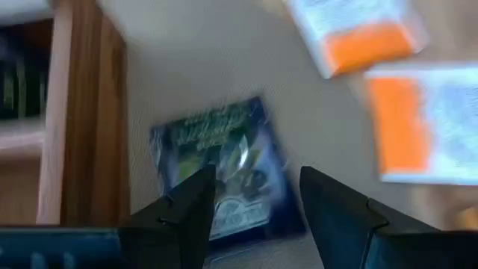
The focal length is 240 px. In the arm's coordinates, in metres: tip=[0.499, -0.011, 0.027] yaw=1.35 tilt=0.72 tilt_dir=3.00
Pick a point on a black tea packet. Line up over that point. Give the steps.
Black tea packet: at (223, 168)
Spot straight below the gripper: (262, 185)
Error right in the picture ≈ -0.020 m
Error up in the picture ≈ 0.009 m
Picture right, in the arm's axes = (cos(yaw), sin(yaw)) = (cos(1.35), sin(1.35)) = (0.219, 0.976)
Picture up, in the arm's axes = (-sin(yaw), cos(yaw)) = (-0.976, 0.219)
Move = error right × picture right + error up × picture up = -0.020 × (0.219, 0.976) + 0.009 × (-0.976, 0.219) = (-0.013, -0.018) m
Target = tip + move = (0.499, -0.011) + (-0.013, -0.018) = (0.486, -0.029) m
Length of the move = √((-0.013)² + (-0.018)²) = 0.022 m
Lined up before moving (within 0.02 m)? 0.022 ≥ 0.02, so no
